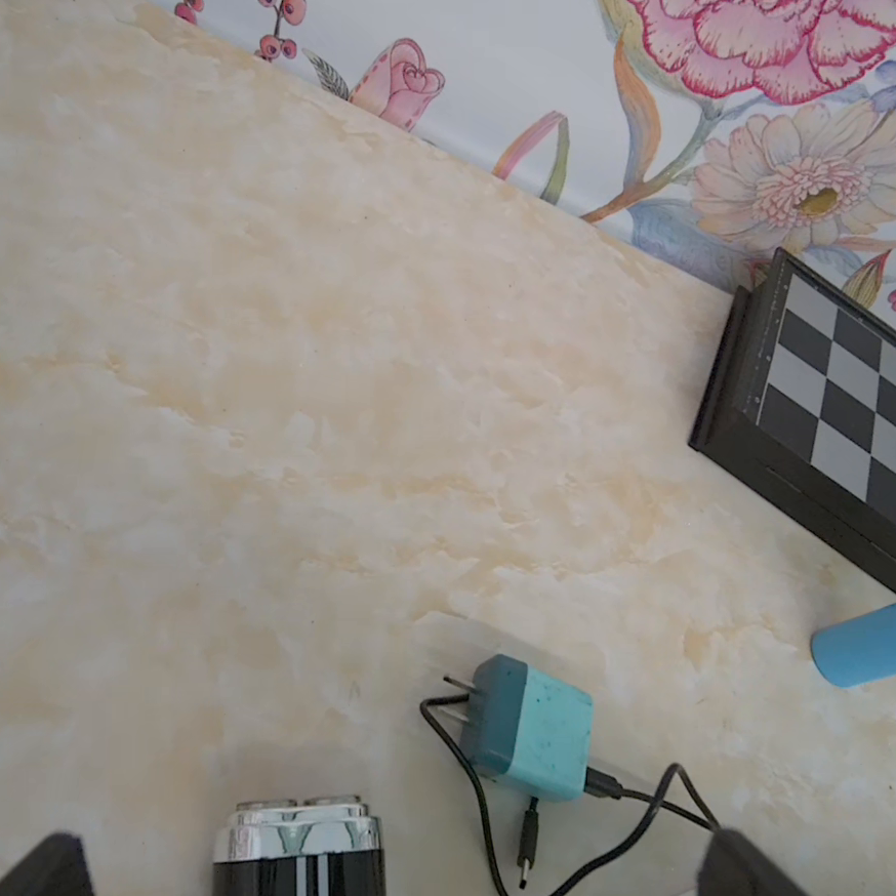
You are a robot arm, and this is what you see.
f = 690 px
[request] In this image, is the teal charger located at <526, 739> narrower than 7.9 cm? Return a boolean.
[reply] True
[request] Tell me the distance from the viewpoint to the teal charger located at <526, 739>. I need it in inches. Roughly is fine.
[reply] 10
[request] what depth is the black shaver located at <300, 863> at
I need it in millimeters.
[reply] 215
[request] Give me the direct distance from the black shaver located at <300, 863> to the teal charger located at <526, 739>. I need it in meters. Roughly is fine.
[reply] 0.09
